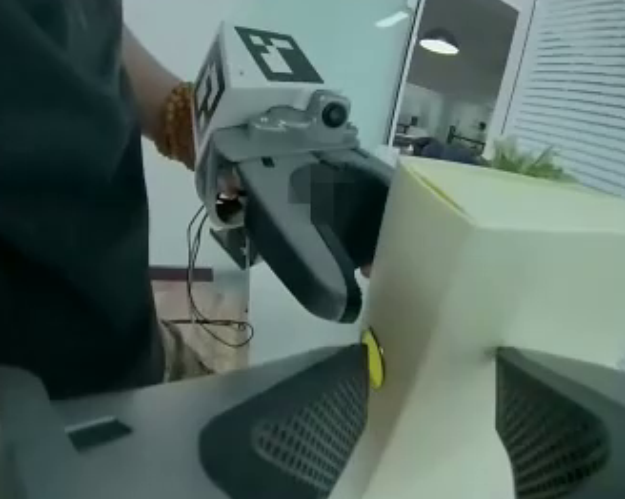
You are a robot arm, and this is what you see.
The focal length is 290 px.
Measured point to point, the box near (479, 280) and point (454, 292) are 0.9 cm apart.
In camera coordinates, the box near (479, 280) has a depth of 8.0 cm.
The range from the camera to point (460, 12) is 140.5 cm.
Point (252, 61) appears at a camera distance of 15.5 cm.
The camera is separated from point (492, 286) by 8.1 cm.
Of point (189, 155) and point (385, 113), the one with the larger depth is point (385, 113).
